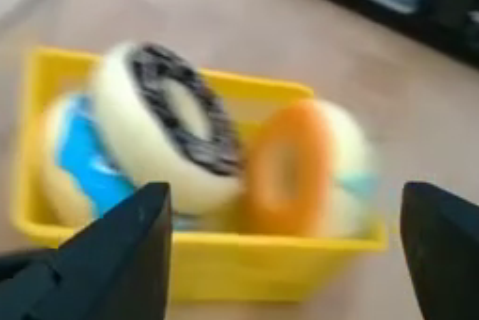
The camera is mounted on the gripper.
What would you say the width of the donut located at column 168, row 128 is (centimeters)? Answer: around 7.9 cm
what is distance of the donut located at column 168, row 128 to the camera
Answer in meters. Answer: around 0.237 m
